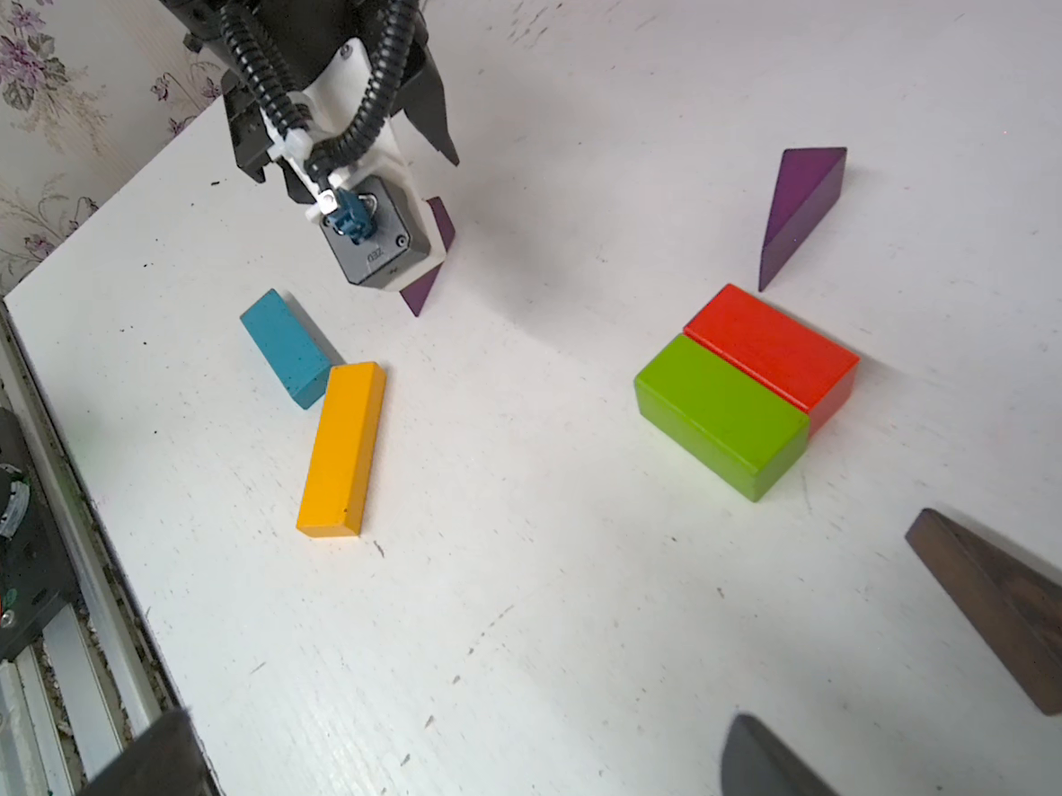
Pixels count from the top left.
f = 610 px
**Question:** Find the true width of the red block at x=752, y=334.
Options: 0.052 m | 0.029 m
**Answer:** 0.029 m

